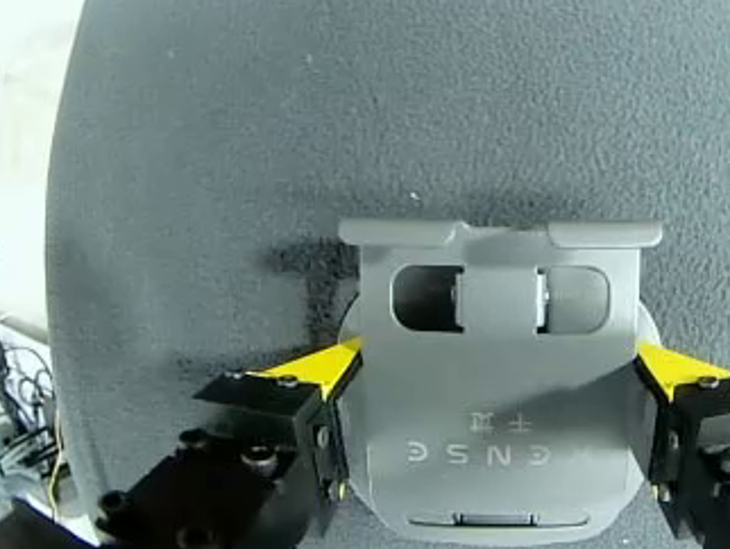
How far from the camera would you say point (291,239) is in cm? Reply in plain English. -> I'd say 12 cm.
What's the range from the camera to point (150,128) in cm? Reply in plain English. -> I'd estimate 13 cm.
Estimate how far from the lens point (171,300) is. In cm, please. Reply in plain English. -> Looks like 14 cm.
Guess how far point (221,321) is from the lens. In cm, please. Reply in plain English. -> The depth is 13 cm.
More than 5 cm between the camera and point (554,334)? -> Yes
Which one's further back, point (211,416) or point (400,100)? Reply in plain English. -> My answer is point (400,100).
